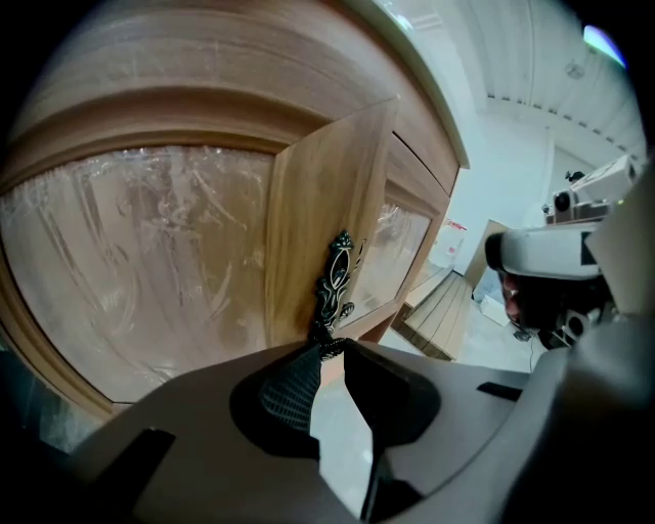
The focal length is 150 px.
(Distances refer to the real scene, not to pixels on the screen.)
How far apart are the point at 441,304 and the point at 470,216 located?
5.665 ft

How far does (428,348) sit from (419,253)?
0.725m

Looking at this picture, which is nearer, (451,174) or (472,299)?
(451,174)

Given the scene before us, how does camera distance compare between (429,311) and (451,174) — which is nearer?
(451,174)

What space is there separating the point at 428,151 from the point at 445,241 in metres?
1.828

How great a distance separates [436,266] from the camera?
1.555 m

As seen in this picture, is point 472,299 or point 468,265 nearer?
point 472,299

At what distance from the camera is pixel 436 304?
1.024m

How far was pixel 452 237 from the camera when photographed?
1475 mm

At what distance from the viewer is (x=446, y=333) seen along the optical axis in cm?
75.1

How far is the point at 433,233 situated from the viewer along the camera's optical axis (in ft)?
0.888

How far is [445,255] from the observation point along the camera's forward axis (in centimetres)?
153.3

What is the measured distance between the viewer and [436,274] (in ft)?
4.315

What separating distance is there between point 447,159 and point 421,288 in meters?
0.969

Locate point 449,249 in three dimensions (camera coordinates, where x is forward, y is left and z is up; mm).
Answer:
(1504, -1368, 157)

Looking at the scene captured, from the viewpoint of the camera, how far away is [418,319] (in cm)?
82.0

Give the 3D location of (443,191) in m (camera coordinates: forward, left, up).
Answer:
(0.219, -0.197, 0.123)
